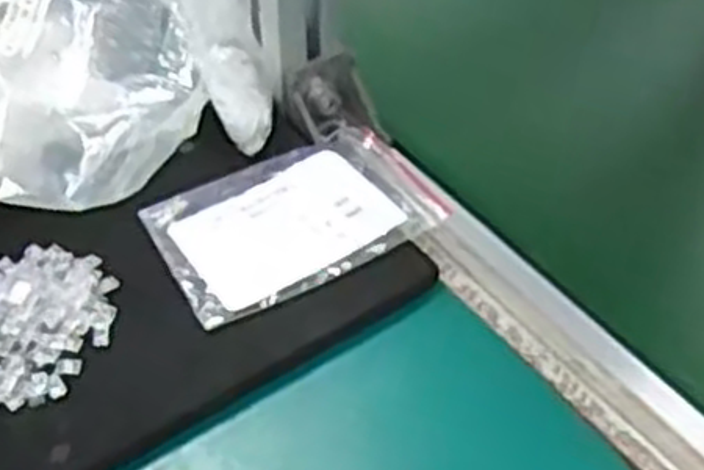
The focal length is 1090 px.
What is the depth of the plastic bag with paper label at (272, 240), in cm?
48.4
